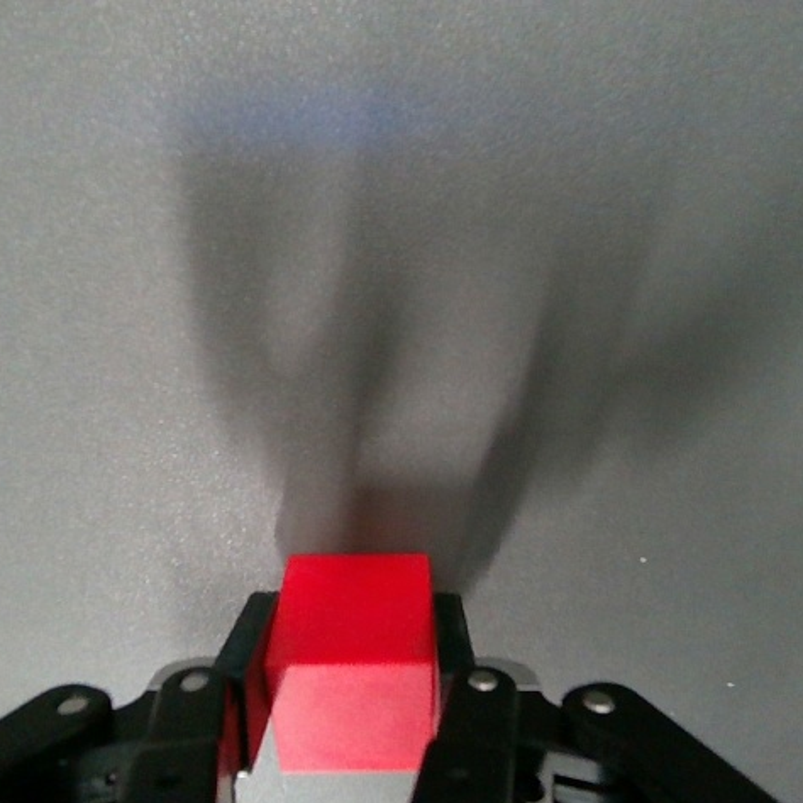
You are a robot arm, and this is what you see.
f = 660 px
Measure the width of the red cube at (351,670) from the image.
3.5 centimetres
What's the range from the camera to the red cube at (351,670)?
13.1 centimetres
